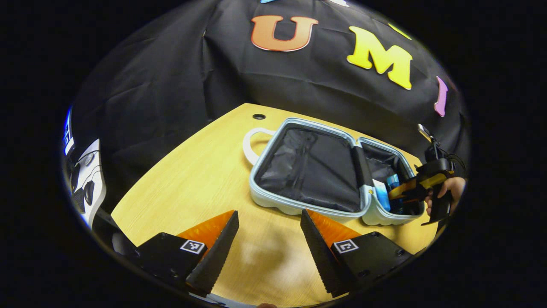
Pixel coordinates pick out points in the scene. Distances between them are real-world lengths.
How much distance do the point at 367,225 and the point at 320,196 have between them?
0.15 meters

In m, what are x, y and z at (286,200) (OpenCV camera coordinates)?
(0.021, 0.074, 0.188)

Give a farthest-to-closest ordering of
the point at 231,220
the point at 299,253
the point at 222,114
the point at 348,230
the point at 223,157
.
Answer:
the point at 222,114
the point at 223,157
the point at 299,253
the point at 231,220
the point at 348,230

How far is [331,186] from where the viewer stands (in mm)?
224

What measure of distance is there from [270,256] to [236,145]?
0.939 ft

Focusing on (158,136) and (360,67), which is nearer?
(360,67)

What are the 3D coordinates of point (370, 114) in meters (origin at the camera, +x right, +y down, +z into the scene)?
(0.435, -0.205, 0.464)

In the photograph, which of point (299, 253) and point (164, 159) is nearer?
point (299, 253)

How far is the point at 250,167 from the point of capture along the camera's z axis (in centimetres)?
29.0

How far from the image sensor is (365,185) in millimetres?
212

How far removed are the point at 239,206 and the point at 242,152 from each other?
0.15m

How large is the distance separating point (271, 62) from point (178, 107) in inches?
19.53

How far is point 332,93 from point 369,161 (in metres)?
0.34

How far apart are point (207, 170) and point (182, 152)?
0.352 ft

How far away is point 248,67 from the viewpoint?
0.48m

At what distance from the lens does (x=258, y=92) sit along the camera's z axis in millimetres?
559

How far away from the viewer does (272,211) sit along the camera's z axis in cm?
21.6

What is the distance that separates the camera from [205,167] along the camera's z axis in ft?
0.88

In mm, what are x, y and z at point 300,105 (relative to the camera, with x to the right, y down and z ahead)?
(121, -249, 549)

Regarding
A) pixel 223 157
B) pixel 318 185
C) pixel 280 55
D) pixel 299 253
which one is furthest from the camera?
pixel 280 55

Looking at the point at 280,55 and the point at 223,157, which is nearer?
the point at 223,157

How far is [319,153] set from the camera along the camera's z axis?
0.30 meters

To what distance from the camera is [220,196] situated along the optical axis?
8.77 inches
